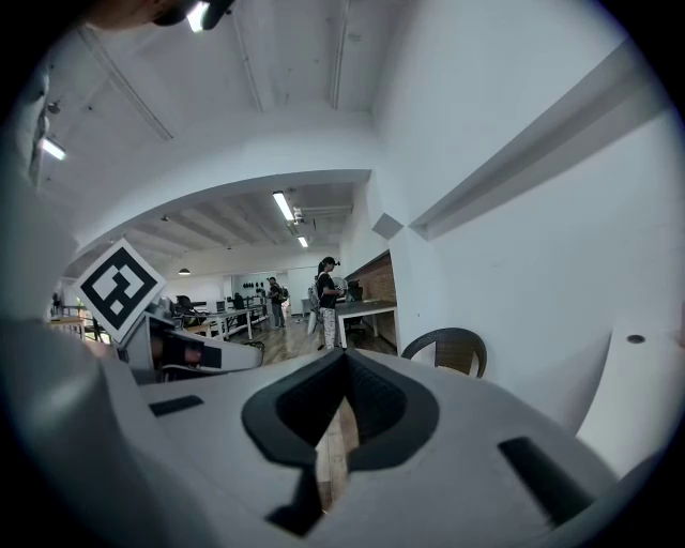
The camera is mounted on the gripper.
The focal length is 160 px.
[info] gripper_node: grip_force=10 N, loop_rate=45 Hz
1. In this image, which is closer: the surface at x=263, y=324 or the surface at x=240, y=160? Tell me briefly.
The surface at x=240, y=160, it seems.
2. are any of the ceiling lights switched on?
yes, several of the ceiling lights are lit.
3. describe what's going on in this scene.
it's a fisheye view from a gripper in a white-walled workspace, with a square black-and-white marker on the left and a rounded chair near the right wall. further back, people are standing near tables in a room with a wood-look floor.
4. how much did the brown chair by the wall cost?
can't tell that from a photo.
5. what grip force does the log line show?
the log line shows a grip force of 10 N.
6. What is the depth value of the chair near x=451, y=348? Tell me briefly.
About 0.89 meters.
